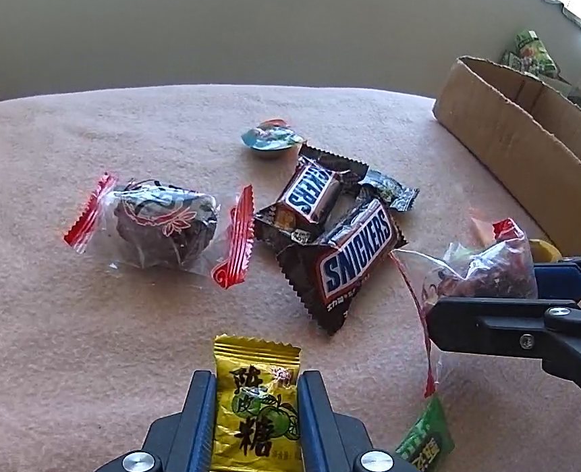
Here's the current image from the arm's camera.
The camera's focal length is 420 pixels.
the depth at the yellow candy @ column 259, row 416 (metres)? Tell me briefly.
It's roughly 0.107 meters from the lens.
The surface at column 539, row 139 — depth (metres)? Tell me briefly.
Depth: 0.250 meters.
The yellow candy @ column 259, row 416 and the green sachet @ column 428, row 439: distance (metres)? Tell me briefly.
About 0.073 meters apart.
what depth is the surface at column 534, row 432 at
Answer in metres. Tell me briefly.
Maybe 0.153 meters.
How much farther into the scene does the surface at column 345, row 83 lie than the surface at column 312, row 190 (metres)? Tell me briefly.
by 0.604 meters
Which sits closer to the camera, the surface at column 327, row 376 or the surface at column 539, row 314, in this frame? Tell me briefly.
It's the surface at column 539, row 314.
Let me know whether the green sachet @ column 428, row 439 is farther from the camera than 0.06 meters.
yep
